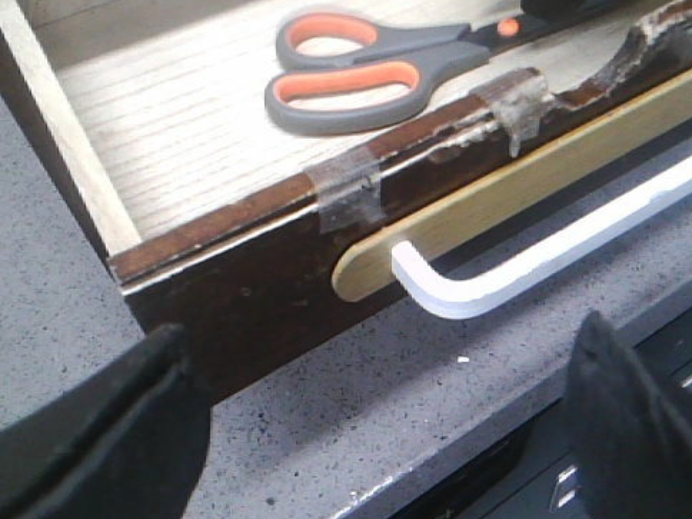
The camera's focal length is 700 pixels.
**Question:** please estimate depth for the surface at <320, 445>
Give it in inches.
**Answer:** 13.3 inches

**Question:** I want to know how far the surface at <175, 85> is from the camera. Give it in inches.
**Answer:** 12.7 inches

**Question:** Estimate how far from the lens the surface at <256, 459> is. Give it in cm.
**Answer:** 33.8 centimeters

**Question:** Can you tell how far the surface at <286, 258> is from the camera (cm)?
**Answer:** 19.9 centimeters

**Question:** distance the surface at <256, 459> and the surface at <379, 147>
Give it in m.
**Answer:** 0.197 meters

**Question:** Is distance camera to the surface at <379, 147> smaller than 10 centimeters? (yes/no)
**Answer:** No

